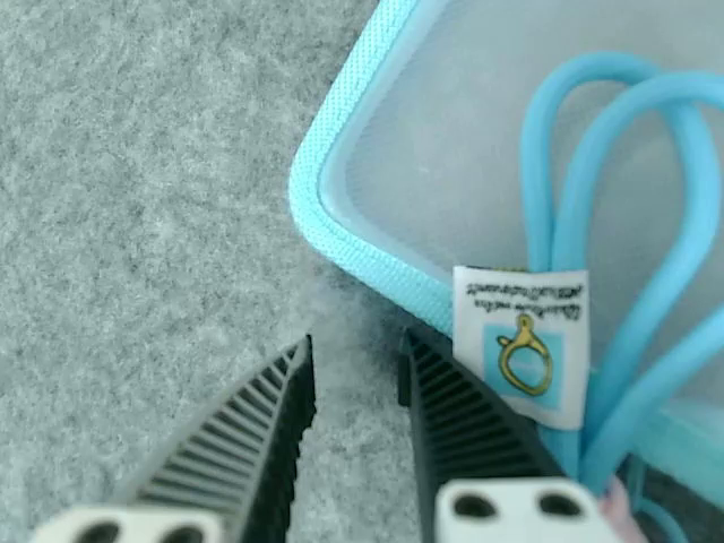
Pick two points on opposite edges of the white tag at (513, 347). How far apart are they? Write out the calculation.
Real size ~ 2.7 cm
Edge pixels: (454, 347), (588, 347)
Size in pixels = 588 - 454 = 134 px
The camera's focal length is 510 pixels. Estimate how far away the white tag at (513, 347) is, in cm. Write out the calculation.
Depth = focal length * real size / size in pixels = 510 * 2.7 / 134 = 10.3 cm
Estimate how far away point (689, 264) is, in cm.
11.5
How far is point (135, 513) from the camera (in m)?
0.071
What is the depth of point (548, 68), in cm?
14.1
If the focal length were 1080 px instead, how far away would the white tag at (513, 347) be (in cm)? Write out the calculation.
Depth = focal length * real size / size in pixels = 1080 * 2.7 / 134 = 21.8 cm
